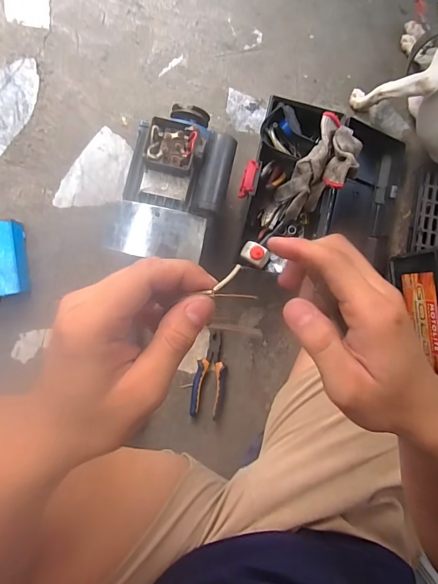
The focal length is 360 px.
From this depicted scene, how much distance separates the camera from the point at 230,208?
791 millimetres

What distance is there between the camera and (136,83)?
782 mm

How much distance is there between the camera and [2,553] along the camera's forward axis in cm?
28.2

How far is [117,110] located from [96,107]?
0.047m

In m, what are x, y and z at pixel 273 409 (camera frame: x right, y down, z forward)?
(0.091, 0.176, 0.587)

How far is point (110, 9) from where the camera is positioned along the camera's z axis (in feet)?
2.541

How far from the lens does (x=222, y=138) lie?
60.2 centimetres

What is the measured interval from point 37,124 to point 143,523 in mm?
785

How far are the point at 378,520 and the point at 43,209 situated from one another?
0.807 metres

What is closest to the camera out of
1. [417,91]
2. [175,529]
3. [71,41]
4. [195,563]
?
[195,563]

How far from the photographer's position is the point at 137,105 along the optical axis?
783mm

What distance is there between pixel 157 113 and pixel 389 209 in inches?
22.87

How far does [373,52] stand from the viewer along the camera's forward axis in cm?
78.2

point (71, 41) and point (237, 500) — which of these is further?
point (71, 41)

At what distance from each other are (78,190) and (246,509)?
680 millimetres

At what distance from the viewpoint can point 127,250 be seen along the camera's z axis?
64.9 cm

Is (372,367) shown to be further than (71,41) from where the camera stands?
No

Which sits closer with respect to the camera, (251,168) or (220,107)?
(251,168)

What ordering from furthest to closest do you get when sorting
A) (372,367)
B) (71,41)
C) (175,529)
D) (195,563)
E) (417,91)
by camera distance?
1. (71,41)
2. (417,91)
3. (175,529)
4. (195,563)
5. (372,367)

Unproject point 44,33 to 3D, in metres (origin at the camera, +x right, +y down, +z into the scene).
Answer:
(-0.395, -0.596, 0.774)

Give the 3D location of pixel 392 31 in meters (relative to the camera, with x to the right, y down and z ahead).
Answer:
(0.440, -0.659, 0.779)

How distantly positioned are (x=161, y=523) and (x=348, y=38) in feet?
3.350

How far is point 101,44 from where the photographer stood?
777mm
